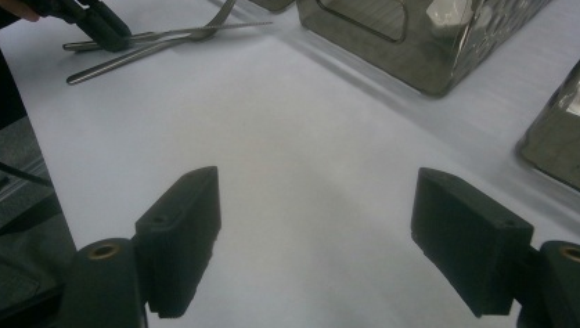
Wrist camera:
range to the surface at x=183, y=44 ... 0.300 m.
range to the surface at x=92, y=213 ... 0.213 m.
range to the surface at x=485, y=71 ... 0.214 m.
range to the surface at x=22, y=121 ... 1.323 m.
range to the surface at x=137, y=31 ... 0.328 m.
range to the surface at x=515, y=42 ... 0.223 m.
